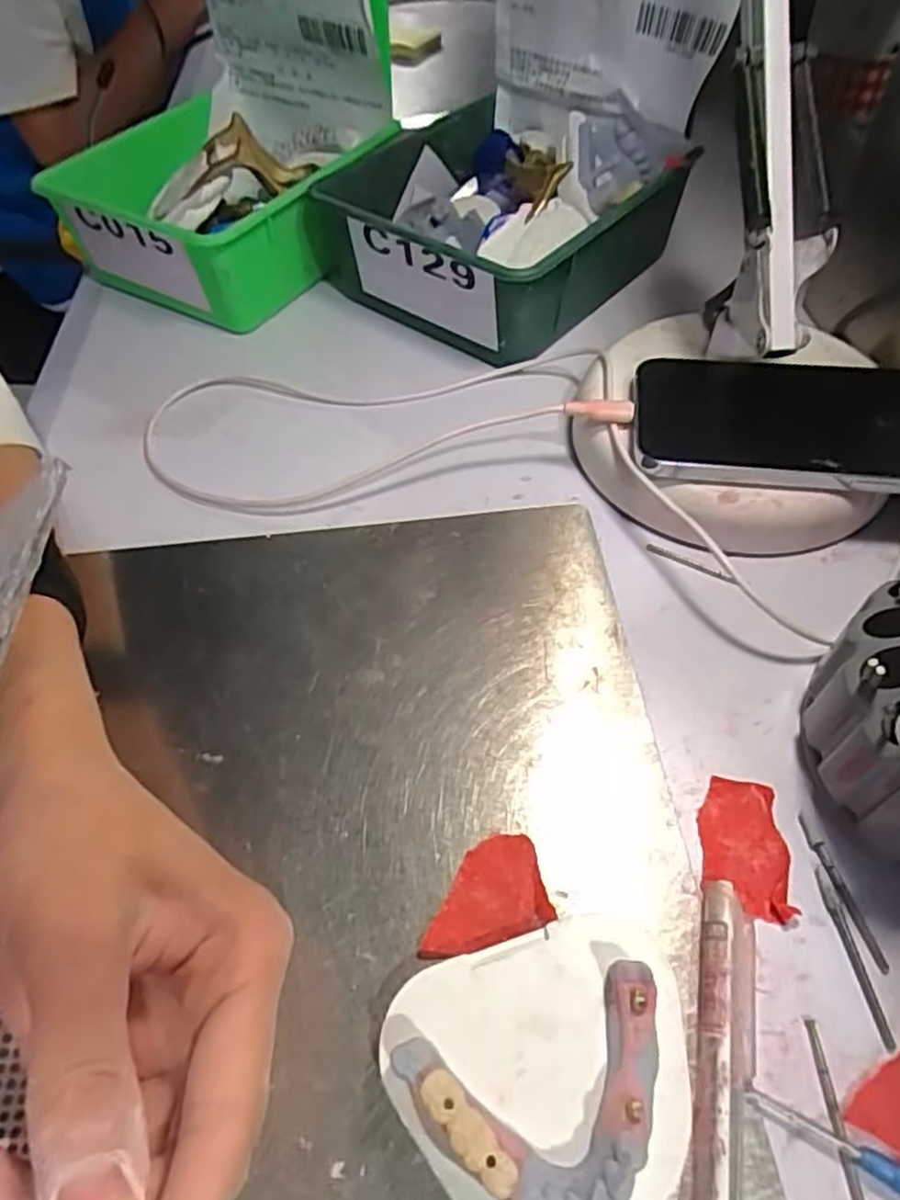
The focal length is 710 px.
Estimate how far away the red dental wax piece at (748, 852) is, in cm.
22.8
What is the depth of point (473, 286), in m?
0.39
